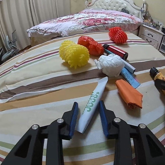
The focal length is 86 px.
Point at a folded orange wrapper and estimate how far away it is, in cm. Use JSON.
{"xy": [129, 95], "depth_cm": 11.3}
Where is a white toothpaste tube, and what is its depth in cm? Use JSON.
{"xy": [93, 99], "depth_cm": 11.7}
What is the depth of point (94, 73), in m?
0.169
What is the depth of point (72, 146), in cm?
8.9
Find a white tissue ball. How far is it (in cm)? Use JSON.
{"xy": [110, 65], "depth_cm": 13.7}
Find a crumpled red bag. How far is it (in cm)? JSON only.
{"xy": [91, 45], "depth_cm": 18.8}
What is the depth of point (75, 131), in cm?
10.3
